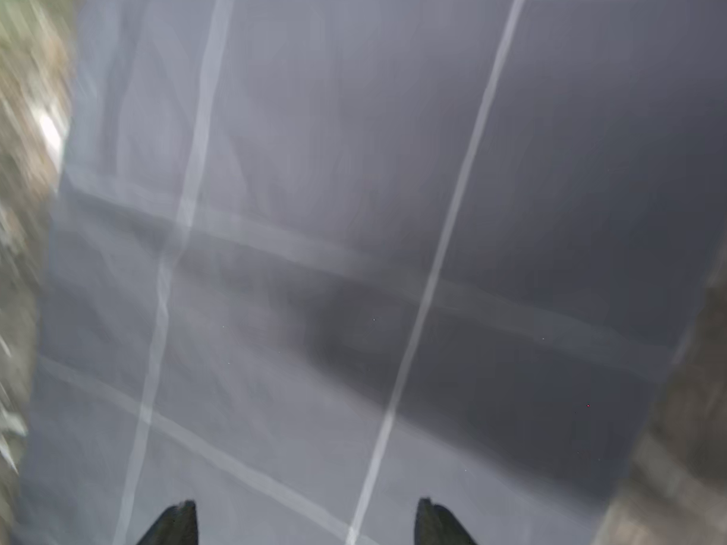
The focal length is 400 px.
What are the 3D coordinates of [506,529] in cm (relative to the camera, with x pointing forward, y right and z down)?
(13.2, 4.4, 7.6)

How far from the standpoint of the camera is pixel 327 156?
138 mm

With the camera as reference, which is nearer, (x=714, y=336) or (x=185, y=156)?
(x=714, y=336)

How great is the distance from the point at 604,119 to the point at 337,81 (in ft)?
0.252

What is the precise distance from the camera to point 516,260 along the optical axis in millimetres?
128

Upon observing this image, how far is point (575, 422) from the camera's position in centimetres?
12.6

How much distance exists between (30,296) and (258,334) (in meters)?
0.144

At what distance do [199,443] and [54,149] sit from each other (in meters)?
0.152

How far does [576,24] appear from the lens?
121 millimetres

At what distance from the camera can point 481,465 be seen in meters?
0.133

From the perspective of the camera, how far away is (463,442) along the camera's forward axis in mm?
134

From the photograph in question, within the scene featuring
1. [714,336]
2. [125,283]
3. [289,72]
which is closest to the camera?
[714,336]

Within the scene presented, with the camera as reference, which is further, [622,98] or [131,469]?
[131,469]

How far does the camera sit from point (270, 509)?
153 mm

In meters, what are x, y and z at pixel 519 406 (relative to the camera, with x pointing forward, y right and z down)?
(0.130, 0.046, 0.039)

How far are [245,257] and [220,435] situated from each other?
0.229 feet

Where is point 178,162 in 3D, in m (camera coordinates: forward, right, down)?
(0.151, -0.074, -0.041)

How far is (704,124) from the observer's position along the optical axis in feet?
0.381

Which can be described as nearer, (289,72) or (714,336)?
(714,336)

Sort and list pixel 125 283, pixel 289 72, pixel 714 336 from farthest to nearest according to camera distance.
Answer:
pixel 125 283
pixel 289 72
pixel 714 336

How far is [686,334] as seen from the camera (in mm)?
119

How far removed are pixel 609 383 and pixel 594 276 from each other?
28 millimetres

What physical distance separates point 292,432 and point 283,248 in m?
0.066
